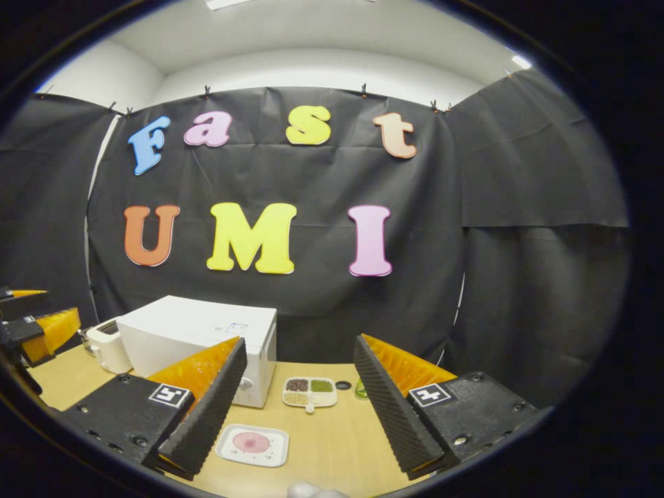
### What is the depth value of the spot at pixel (173,203)?
around 76.4 cm

### hey which is further back, the spot at pixel (453,155) or the spot at pixel (194,223)
the spot at pixel (453,155)

### What is the Euclidean distance between the spot at pixel (173,203) and the spot at pixel (453,155)?
around 135.4 cm

### Camera distance of the spot at pixel (139,120)?
around 60.8 cm

### I want to know how far the spot at pixel (339,294) is from the camera.
around 84.1 cm

